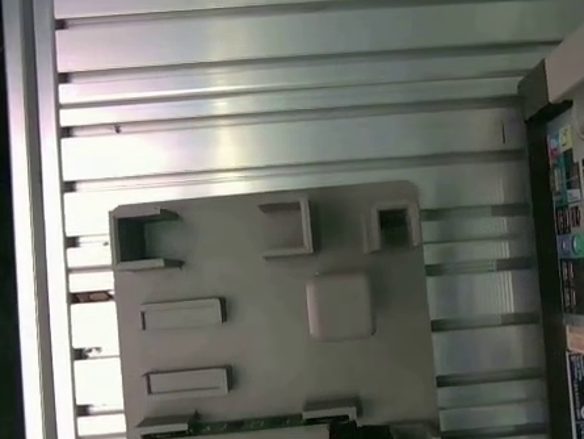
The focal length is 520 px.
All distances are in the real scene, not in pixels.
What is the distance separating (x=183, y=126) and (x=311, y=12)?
0.126 m

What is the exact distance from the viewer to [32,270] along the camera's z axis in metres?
0.378

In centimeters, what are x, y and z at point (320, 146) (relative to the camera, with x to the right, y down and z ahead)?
(2.1, -5.2, 37.9)

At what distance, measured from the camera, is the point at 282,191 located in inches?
14.56

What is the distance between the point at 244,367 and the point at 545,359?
20.7cm

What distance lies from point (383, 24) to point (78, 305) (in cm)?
29.9

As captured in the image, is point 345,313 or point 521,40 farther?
point 521,40

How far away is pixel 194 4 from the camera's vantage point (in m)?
0.393

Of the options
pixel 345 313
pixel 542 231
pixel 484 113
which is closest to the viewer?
pixel 345 313

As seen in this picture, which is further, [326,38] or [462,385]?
[326,38]

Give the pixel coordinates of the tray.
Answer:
[250,253]

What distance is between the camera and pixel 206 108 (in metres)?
0.385

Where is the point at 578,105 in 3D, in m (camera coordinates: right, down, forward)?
(0.176, -0.070, 0.312)

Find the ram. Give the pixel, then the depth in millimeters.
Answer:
(243,425), 351 millimeters

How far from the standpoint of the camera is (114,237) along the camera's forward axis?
33.3 cm

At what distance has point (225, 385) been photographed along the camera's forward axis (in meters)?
0.345

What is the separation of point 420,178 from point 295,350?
0.496 ft

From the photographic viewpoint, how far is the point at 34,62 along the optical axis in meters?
0.398

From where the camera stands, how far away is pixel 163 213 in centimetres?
34.8
